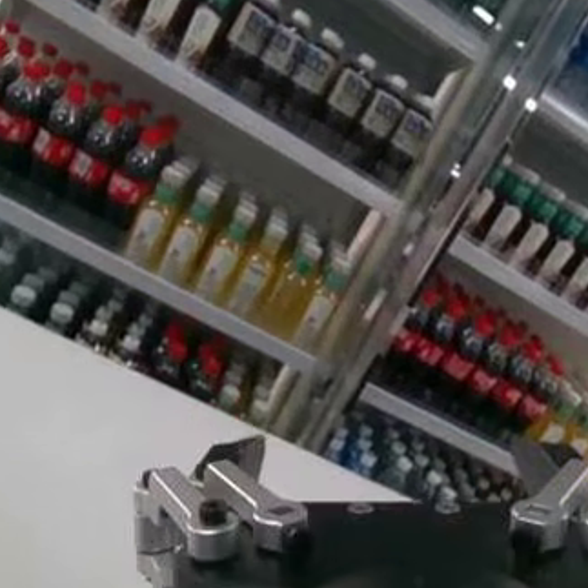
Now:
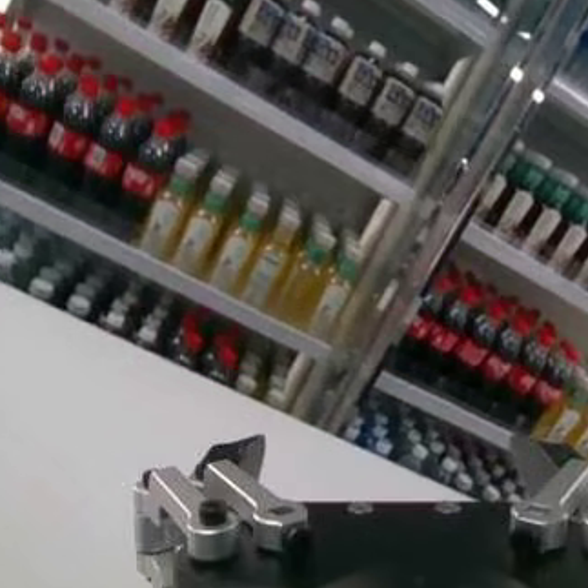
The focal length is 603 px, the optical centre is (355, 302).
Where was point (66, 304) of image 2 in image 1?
[48, 312]
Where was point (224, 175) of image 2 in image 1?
[211, 184]
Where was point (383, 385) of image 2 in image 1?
[368, 396]
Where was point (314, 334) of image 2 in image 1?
[299, 345]
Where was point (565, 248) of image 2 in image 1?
[552, 263]
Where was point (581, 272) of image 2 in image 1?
[568, 287]
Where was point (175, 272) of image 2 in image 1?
[160, 281]
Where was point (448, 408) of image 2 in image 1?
[433, 421]
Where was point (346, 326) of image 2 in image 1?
[332, 338]
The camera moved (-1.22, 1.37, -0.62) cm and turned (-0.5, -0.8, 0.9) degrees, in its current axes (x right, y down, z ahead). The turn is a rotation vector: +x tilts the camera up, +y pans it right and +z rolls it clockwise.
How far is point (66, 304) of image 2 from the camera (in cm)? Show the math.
Same point in image 1: (48, 312)
Lens distortion: small
With the camera's turn undone = (48, 312) rotated by (0.5, 0.8, -0.9) degrees = (59, 311)
Disparity in x = 59 - 66 = -7 px, too small to triangulate
Depth ≈ 120.6 cm
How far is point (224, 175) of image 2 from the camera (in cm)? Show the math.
Same point in image 1: (211, 184)
Lens distortion: small
With the camera's turn undone = (211, 184) rotated by (0.5, 0.8, -0.9) degrees = (218, 181)
Disparity in x = 218 - 224 = -6 px, too small to triangulate
Depth ≈ 121.9 cm
